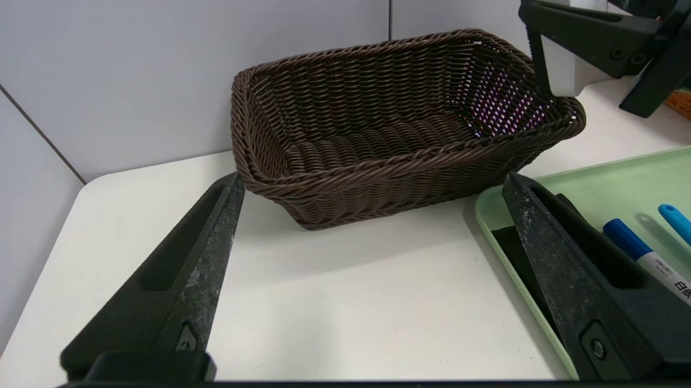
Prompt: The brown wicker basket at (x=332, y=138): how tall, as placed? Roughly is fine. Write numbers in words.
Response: one hundred six millimetres

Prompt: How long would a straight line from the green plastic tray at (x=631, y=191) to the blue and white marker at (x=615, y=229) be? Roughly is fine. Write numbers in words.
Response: seventy-five millimetres

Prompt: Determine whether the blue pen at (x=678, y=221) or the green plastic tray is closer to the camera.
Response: the blue pen

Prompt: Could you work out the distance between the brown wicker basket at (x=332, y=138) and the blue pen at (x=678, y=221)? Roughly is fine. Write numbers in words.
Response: three hundred forty-five millimetres

